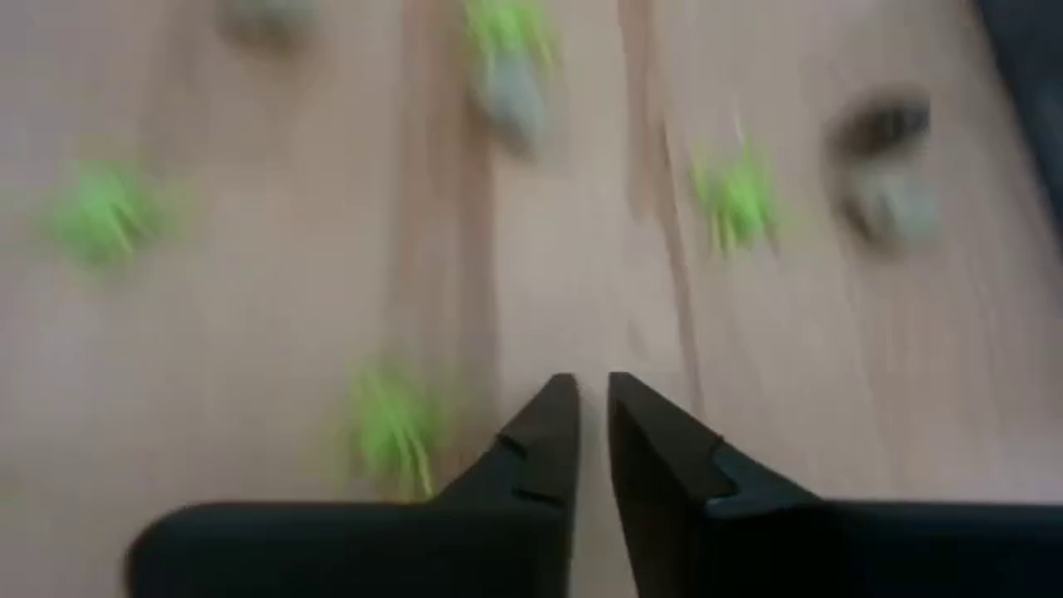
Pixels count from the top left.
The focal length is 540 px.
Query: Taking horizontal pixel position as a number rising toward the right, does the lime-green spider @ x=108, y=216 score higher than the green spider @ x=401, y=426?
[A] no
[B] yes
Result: A
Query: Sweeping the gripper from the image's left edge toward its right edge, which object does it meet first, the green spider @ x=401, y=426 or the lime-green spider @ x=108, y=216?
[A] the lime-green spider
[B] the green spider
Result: A
